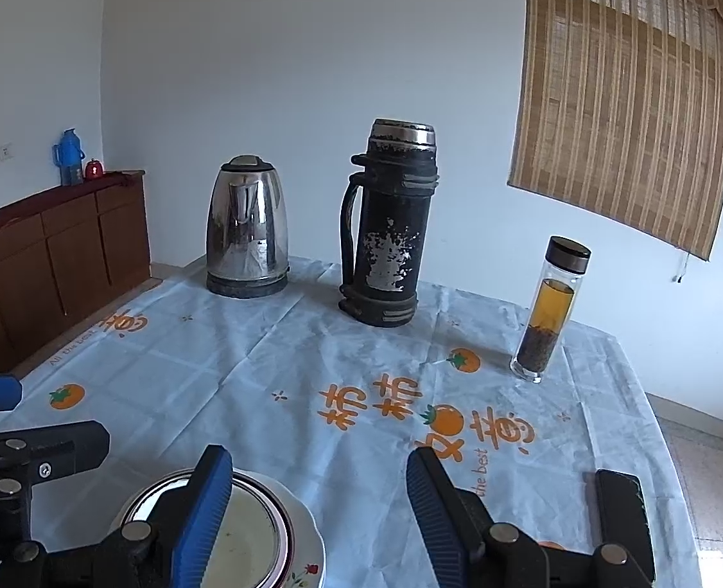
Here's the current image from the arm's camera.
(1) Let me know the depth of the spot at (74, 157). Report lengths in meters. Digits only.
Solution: 1.93
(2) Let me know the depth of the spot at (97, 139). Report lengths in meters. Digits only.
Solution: 2.20
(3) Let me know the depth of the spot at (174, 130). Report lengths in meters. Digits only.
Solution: 2.08
